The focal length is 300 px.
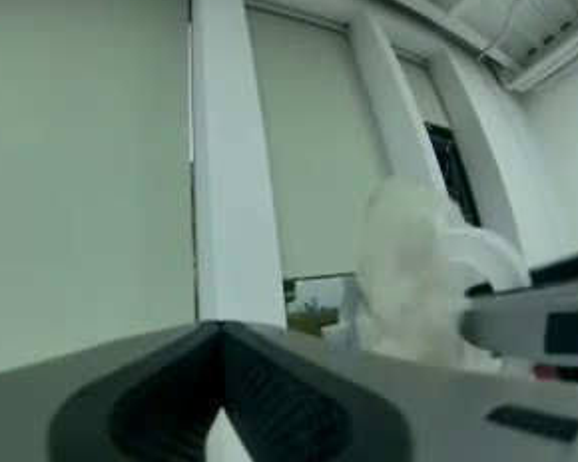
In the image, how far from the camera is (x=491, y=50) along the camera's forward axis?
7.888ft

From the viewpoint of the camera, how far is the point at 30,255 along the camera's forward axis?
0.704 m

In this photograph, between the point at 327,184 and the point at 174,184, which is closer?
the point at 174,184

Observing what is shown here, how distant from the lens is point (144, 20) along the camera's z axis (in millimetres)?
1077

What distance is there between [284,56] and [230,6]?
398mm

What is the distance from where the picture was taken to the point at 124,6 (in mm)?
1033

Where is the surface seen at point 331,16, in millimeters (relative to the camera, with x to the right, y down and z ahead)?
(328, -1338, 1636)

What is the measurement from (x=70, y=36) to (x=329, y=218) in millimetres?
1357

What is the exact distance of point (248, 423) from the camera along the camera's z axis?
0.328 ft

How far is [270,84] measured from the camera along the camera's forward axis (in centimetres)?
128.8

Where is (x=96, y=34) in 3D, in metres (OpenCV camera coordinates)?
(-0.807, -0.833, 0.939)

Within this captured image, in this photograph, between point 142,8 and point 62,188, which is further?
point 142,8

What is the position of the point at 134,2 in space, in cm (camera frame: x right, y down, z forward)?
(-72.1, -110.6, 106.6)

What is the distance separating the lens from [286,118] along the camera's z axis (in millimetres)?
1278

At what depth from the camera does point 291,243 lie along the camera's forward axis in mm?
1128

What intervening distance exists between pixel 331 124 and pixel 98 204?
1107mm

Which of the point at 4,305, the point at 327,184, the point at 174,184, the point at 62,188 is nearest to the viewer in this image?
the point at 4,305

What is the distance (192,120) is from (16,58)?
78.2cm

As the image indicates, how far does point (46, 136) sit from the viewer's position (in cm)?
78.8

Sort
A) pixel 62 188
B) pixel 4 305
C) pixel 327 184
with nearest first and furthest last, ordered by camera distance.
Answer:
pixel 4 305
pixel 62 188
pixel 327 184

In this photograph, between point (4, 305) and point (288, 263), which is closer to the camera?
point (4, 305)

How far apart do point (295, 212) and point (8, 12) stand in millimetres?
1545

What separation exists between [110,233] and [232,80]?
69.0 cm
